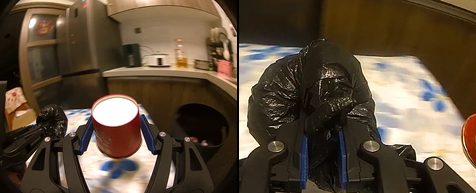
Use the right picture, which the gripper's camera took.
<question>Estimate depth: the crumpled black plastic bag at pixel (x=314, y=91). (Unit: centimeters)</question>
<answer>10 cm</answer>
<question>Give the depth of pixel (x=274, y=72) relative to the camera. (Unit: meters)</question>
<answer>0.11 m</answer>
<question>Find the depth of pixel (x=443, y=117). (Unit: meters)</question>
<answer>0.36 m</answer>
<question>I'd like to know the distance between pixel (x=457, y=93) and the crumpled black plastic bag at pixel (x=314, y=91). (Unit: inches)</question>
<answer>36 in</answer>
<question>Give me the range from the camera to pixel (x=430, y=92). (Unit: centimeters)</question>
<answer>42 cm</answer>
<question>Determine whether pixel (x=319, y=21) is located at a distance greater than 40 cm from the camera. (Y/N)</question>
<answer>Y</answer>
